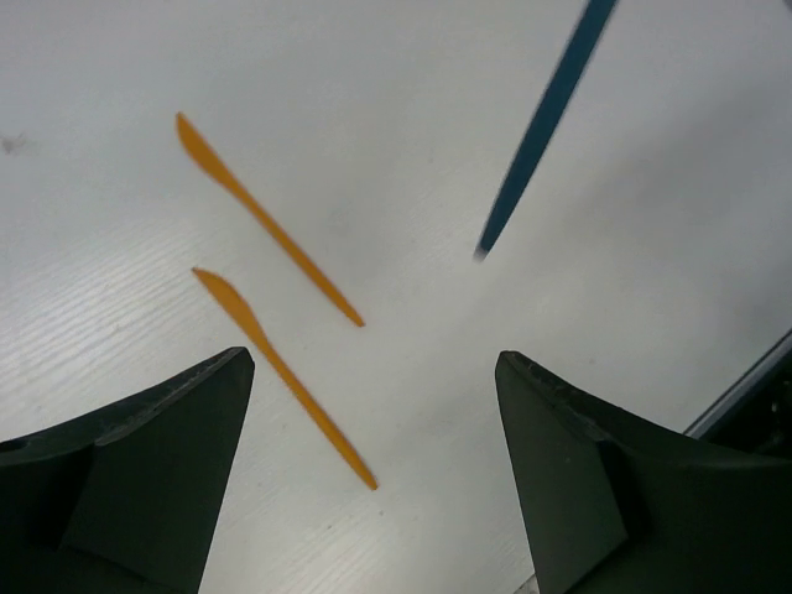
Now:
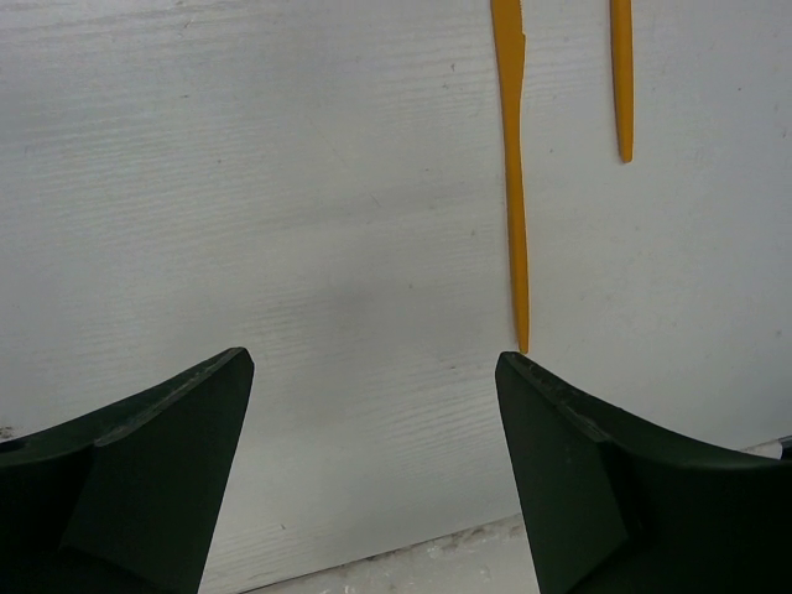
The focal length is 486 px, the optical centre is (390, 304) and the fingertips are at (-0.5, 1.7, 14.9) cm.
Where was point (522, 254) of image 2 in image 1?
[328, 420]
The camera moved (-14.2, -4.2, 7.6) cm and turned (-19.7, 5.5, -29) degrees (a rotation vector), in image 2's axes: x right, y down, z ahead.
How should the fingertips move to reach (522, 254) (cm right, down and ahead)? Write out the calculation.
Match in image 1: (328, 420)
Lens distortion: small
Without the rotation = (328, 420) rotated by (19.7, -5.5, 29) degrees = (275, 201)
Disparity in x = 275 − 522 = -247 px
Pixels from centre = 275 − 390 = -115 px
Depth = (focal length × move right − pixels from centre × move ahead) ÷ disparity = (486 × (-14.2) − (-115) × 7.6) ÷ (-247) = (-6901.2 − (-874)) ÷ (-247) = -6027.2 ÷ (-247) = 24.4 cm
Right of the camera = (x − centre x) × depth ÷ focal length = (522 − 390) × 24.4 ÷ 486 = 6.6 cm
Down from the camera = (y − centre y) × depth ÷ focal length = (254 − 304) × 24.4 ÷ 486 = -2.5 cm
Offset = (right, down, depth) − fingertips = (6.6, -2.5, 24.4) − (-0.5, 1.7, 14.9) = (7.1, -4.2, 9.5) cm
Is that point where the fingertips would close? no
